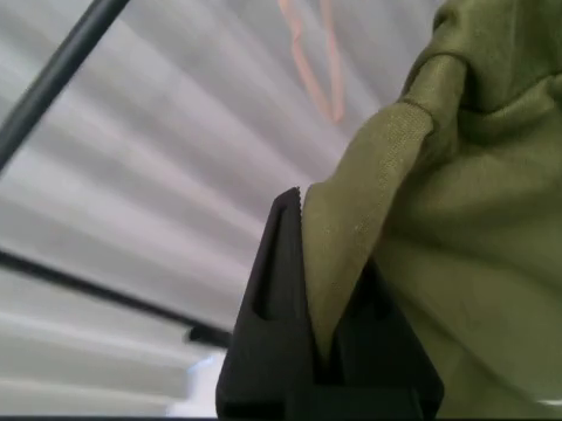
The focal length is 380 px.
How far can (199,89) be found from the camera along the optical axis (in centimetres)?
106.7

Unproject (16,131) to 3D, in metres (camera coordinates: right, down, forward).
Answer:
(-0.264, -0.079, 0.371)

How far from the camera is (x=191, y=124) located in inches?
43.87

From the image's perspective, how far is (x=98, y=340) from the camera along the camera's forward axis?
1.284 meters

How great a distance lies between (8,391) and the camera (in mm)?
1160

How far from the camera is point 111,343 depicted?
1320 mm

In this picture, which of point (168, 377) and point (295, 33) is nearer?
point (295, 33)

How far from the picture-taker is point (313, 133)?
134.6 cm

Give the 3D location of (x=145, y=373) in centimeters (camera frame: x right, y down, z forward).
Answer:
(-52.6, 64.0, 145.8)

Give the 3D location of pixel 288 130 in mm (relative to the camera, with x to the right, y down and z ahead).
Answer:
(29, -271, 1281)

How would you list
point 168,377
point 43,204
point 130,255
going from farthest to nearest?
point 168,377 > point 130,255 > point 43,204

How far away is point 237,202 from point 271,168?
0.553 ft

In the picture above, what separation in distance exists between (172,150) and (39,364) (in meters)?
0.820

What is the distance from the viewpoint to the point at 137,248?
1.223m

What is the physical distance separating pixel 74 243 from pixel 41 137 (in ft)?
1.102

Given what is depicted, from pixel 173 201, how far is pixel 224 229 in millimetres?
230

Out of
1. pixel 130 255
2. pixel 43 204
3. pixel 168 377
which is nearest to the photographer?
pixel 43 204

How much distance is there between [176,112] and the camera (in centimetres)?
107.3

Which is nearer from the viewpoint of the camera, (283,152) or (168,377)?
(283,152)

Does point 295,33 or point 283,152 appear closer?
point 295,33

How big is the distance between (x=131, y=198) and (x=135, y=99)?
28.9 centimetres

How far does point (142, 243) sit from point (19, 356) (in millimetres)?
507

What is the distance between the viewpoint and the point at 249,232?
1.411m
